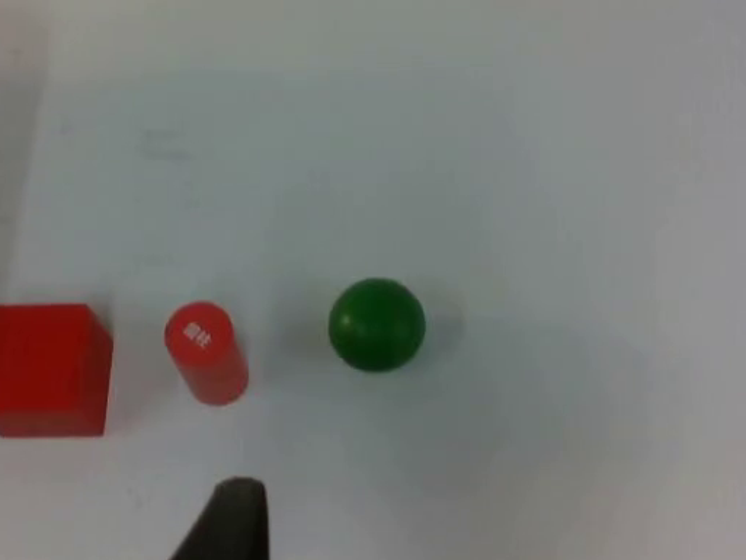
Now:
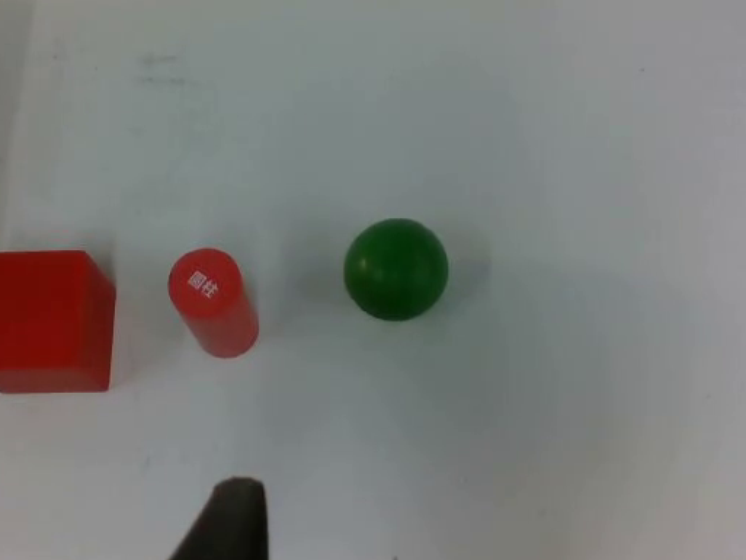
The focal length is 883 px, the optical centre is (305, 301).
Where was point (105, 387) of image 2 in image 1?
[100, 432]
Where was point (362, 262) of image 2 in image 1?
[346, 317]
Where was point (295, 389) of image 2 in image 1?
[281, 435]
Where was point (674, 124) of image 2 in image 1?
[629, 195]
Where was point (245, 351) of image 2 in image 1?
[235, 399]
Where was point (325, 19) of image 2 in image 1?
[311, 100]
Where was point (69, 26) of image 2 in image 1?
[76, 105]
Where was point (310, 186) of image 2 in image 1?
[297, 249]
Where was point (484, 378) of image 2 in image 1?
[459, 426]
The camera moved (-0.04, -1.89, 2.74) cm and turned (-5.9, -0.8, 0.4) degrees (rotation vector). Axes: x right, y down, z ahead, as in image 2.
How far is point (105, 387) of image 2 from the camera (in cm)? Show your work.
Same point in image 1: (100, 432)
Lens distortion: small
Without the rotation = (100, 432) rotated by (5.9, 0.8, -0.4) degrees = (116, 341)
Parallax in y = 341 − 387 = -46 px
Pixels from centre = 341 − 301 = 40 px
Depth = (focal length × move down − pixels from centre × move ahead) ÷ parallax = (883 × (-1.89) − 40 × 2.74) ÷ (-46) = (-1668.87 − 109.6) ÷ (-46) = -1778.47 ÷ (-46) = 38.7 cm
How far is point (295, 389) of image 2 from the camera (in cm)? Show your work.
Same point in image 1: (281, 435)
Lens distortion: small
Without the rotation = (281, 435) rotated by (5.9, 0.8, -0.4) degrees = (294, 343)
Parallax in y = 343 − 389 = -46 px
Pixels from centre = 343 − 301 = 42 px
Depth = (focal length × move down − pixels from centre × move ahead) ÷ parallax = (883 × (-1.89) − 42 × 2.74) ÷ (-46) = (-1668.87 − 115.08) ÷ (-46) = -1783.95 ÷ (-46) = 38.8 cm
